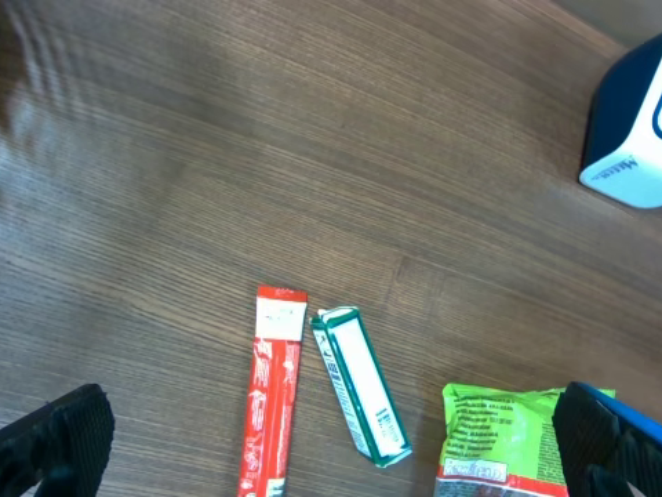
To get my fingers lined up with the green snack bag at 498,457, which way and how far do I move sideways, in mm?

112 millimetres to the right, approximately.

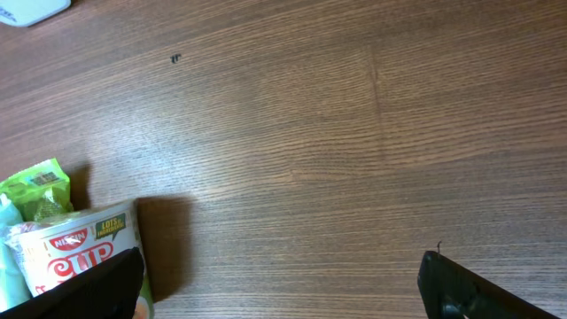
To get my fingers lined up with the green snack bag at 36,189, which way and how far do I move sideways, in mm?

242 millimetres to the left, approximately.

